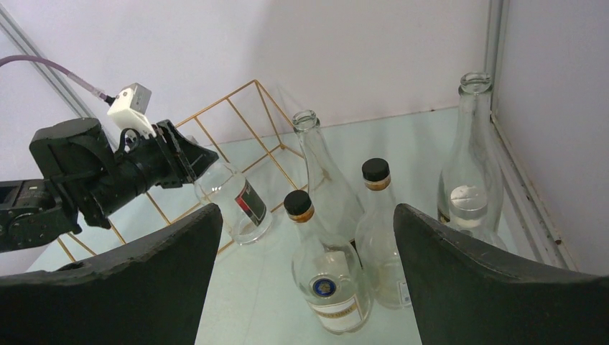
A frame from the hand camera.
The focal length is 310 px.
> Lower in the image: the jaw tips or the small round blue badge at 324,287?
the small round blue badge at 324,287
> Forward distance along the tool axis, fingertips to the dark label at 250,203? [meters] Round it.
0.24 meters
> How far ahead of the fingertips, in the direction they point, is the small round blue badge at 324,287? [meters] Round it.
0.05 meters
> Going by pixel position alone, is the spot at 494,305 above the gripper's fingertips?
no
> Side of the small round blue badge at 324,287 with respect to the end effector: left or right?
right
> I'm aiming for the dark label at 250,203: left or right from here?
left
